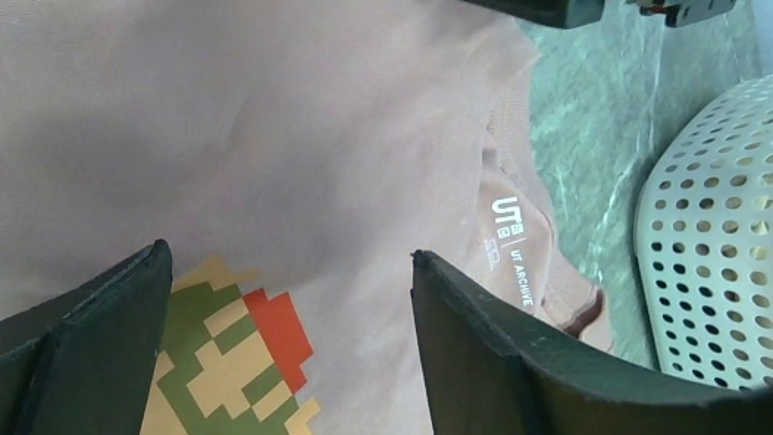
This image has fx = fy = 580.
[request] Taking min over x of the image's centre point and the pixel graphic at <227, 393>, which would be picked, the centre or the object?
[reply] the object
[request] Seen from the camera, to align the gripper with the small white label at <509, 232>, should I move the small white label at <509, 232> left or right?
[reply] left
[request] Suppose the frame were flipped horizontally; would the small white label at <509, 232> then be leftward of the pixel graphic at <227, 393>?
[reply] yes
